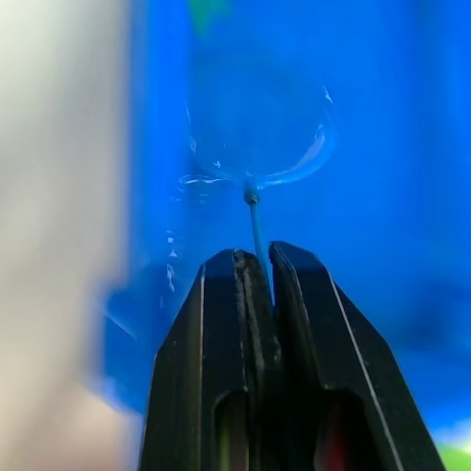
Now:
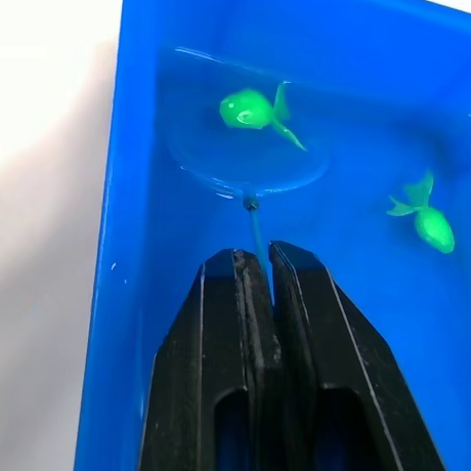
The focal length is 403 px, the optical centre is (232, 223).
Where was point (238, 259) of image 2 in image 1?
on the gripper
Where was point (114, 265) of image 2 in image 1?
moved
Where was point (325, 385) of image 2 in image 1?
on the gripper
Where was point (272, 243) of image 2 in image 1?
on the gripper
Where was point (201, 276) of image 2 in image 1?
on the gripper
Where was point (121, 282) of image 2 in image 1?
moved
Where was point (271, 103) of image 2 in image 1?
out of view
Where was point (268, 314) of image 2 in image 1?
on the gripper
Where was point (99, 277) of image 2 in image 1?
moved
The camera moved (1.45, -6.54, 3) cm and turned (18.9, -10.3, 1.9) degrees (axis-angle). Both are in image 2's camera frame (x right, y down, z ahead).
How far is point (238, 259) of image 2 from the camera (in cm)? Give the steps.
In image 1: it moves with the camera, so can't triangulate
Depth ≈ 7.9 cm
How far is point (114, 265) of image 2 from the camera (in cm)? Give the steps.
In image 1: it moved, so can't triangulate
Depth ≈ 8.5 cm
